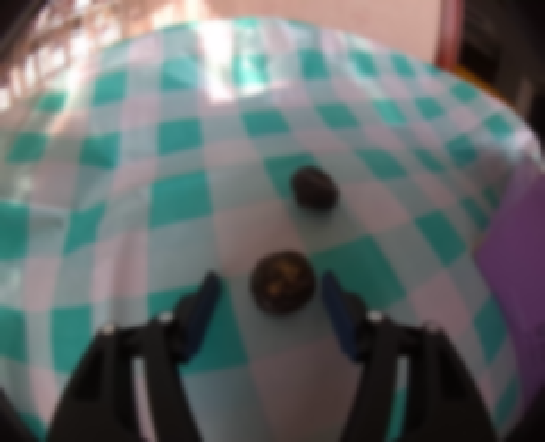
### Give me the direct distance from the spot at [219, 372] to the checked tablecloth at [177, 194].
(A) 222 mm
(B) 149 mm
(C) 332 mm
B

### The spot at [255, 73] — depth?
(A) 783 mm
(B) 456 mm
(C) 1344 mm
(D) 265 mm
D

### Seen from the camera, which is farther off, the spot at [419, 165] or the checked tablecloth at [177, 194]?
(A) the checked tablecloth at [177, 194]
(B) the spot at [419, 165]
B

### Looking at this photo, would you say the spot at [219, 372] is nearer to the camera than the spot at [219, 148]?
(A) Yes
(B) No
A

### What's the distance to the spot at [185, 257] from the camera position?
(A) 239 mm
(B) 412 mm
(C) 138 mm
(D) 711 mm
C

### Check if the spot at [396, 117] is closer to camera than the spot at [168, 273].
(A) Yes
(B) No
B

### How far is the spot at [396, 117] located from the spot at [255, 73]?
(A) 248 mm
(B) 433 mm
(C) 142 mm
A

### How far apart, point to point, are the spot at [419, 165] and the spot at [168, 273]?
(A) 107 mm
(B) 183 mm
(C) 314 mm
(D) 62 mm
C

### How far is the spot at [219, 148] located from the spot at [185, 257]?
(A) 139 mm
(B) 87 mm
A

